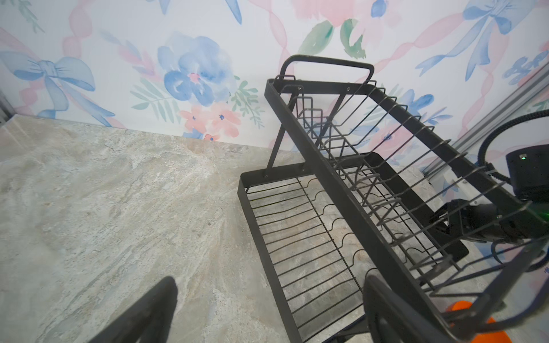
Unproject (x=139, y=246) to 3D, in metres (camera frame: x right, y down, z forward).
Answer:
(-0.213, 0.108, 0.313)

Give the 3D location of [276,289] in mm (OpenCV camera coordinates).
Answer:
(10, 170, 308)

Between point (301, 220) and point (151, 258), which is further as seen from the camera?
point (301, 220)

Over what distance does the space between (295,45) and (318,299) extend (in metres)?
0.453

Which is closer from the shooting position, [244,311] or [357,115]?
[244,311]

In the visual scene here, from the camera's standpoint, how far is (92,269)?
11.03 inches

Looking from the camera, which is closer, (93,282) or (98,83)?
(93,282)

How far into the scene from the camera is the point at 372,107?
50.6cm

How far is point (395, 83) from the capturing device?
0.468 m

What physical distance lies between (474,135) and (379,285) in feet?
2.561

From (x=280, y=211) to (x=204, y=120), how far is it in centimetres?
28.3

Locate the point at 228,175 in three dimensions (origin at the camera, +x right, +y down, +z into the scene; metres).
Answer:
(-0.098, -0.002, 0.449)

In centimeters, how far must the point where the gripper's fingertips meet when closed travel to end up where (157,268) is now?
28.4

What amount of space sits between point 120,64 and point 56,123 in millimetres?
197

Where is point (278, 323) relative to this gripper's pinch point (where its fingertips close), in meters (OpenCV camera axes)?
(0.015, 0.163, 0.204)

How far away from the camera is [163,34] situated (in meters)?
0.352

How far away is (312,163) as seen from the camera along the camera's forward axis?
0.248 m

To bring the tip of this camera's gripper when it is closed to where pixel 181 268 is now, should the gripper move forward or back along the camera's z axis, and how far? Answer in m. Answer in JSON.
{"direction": "forward", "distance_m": 0.216}

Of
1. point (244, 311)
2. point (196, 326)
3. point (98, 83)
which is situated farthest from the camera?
point (98, 83)

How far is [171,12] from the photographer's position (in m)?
0.331

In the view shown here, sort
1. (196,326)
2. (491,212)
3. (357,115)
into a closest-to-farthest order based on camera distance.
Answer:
(196,326)
(491,212)
(357,115)

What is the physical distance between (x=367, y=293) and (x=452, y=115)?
0.697 m

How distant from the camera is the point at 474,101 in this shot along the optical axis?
0.519m

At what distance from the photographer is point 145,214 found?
34.6 centimetres

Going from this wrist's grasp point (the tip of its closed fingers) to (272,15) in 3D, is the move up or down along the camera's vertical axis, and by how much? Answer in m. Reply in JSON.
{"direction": "up", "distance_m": 0.326}

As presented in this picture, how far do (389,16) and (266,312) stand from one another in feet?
1.793

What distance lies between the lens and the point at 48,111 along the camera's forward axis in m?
0.430
